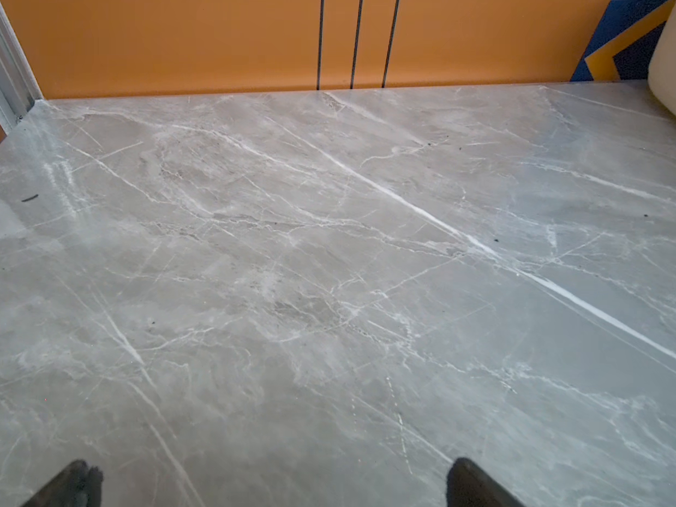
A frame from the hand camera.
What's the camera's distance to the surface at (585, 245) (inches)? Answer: 10.2
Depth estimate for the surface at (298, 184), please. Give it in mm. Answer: 279
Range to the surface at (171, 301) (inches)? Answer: 7.8
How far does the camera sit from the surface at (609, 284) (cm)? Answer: 23.9
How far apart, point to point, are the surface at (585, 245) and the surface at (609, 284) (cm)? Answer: 2.9
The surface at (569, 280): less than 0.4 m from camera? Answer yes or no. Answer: Yes.
